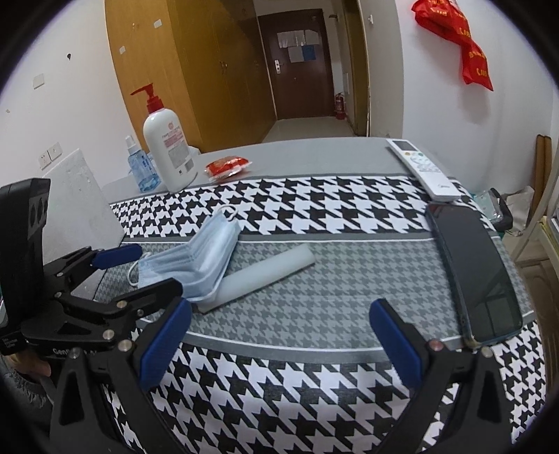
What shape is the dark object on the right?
A long, rounded rectangle
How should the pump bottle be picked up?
Grip its body, keeping it upright
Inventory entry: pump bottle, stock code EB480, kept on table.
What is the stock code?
The stock code is EB480.
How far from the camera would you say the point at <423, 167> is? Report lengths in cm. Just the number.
24.2
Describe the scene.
A surface with a black-and-white checked and grey striped cover holds several items, including a pale strip, a crumpled whitish piece, a long dark object and a pump bottle. Black gripper parts with blue pads reach in from the left and bottom. Wooden panels and a dark door are in the background.
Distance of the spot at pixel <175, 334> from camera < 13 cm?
yep
